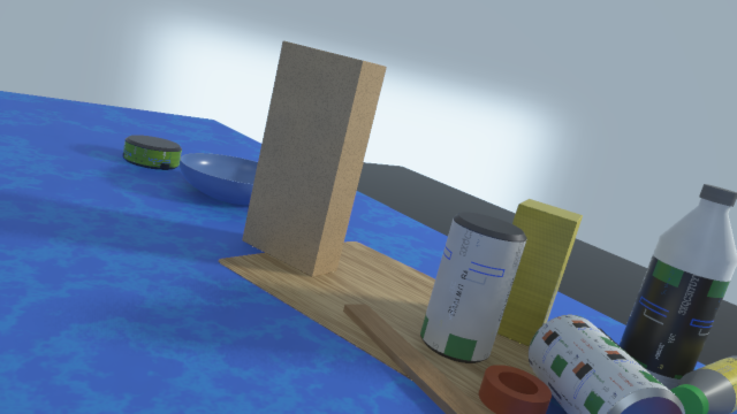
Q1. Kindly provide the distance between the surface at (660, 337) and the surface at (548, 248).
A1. about 13.3 centimeters

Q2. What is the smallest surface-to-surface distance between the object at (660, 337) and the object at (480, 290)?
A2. about 14.9 centimeters

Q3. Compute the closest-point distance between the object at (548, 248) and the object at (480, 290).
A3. about 3.9 centimeters

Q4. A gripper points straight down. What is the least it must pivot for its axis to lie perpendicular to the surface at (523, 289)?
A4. about 90°

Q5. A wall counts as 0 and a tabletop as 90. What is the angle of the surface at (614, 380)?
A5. about 51°

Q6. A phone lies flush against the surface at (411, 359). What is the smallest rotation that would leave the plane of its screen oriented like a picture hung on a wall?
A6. about 89°

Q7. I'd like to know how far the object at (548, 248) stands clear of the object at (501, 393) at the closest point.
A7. about 10.3 centimeters

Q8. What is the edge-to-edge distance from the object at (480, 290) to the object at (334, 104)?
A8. about 13.7 centimeters

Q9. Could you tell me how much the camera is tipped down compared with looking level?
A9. about 13°

